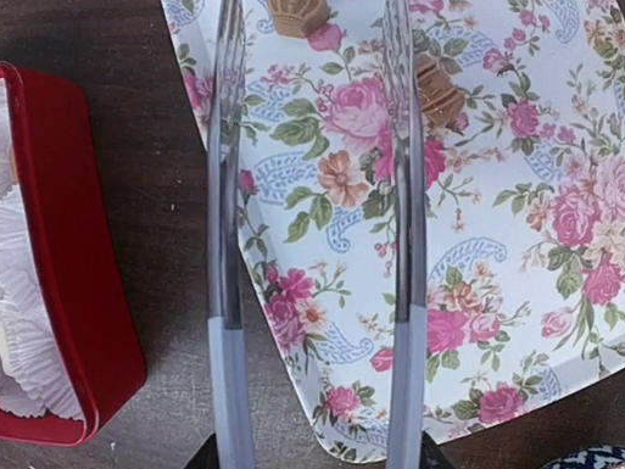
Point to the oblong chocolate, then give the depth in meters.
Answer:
(444, 90), 0.155 meters

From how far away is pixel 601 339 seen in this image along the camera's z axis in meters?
0.180

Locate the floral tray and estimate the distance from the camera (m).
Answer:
(551,258), 0.177 m

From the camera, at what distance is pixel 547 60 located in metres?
0.163

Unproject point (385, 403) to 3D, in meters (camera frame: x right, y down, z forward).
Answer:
(0.037, 0.085, 0.195)

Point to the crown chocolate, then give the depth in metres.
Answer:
[297,9], 0.157 metres

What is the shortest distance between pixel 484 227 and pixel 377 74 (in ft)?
0.275

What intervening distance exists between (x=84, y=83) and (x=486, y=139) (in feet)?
0.674

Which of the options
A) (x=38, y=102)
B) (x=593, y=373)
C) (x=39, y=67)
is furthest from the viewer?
(x=39, y=67)

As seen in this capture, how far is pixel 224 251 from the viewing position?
0.077m

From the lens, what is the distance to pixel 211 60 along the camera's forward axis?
7.09 inches

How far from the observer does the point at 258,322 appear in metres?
0.198

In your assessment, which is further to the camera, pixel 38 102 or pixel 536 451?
pixel 536 451

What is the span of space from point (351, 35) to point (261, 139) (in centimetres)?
6.3

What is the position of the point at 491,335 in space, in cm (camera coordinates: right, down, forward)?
(8.7, 4.9, 18.5)

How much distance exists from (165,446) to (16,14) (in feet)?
0.931

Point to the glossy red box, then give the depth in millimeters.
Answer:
(65,258), 158 millimeters

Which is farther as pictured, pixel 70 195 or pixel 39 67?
pixel 39 67

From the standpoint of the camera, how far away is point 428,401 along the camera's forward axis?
19.3 cm

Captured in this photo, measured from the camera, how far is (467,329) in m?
0.186

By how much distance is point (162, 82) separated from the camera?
18.6 centimetres
